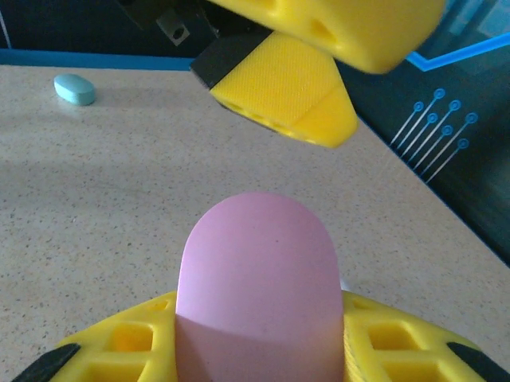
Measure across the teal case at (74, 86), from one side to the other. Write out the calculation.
Physical span ≈ 4.5 cm
Edges: (67, 102), (80, 76)
Apparent span = √((80 - 67)² + (102 - 76)²) = 29 px
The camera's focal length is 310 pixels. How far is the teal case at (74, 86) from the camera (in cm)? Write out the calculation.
Distance from the camera = focal length × physical span / apparent span = 310 × 4.5 / 29 = 48.1 cm
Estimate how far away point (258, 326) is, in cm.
6.9
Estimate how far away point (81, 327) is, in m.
0.27
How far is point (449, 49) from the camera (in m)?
0.53
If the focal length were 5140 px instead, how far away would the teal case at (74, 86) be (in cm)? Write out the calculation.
Distance from the camera = focal length × physical span / apparent span = 5140 × 4.5 / 29 = 797.6 cm
